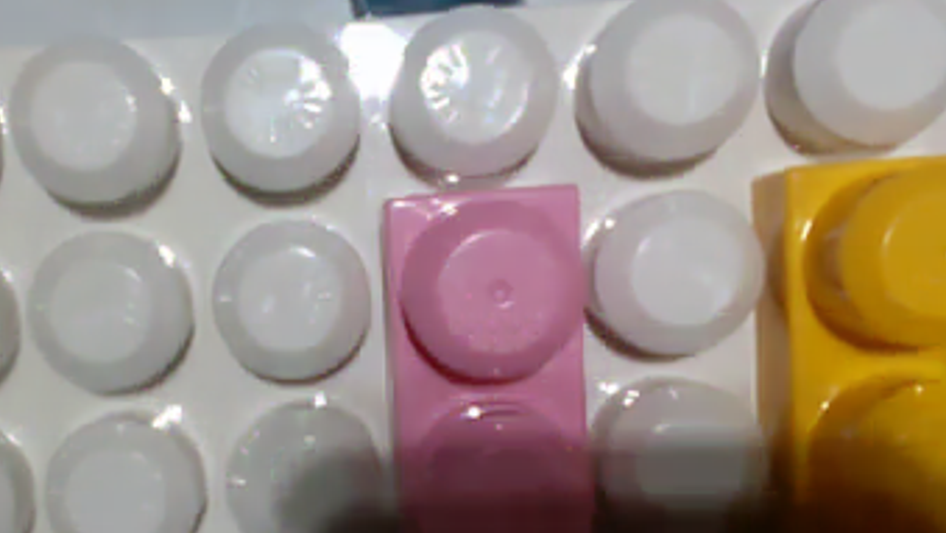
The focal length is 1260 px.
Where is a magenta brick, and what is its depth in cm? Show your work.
Location: (478, 246)
Edges: (401, 492), (590, 484)
Size in pixels = sqrt((590 - 401)**2 + (492 - 484)**2) = 189 px
True size ~ 3.2 cm
Distance from the camera = focal length * true size / size in pixels = 1260 * 3.2 / 189 = 21.3 cm
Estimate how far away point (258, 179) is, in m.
0.213
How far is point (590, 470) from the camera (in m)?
0.218
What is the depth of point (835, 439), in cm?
20.9
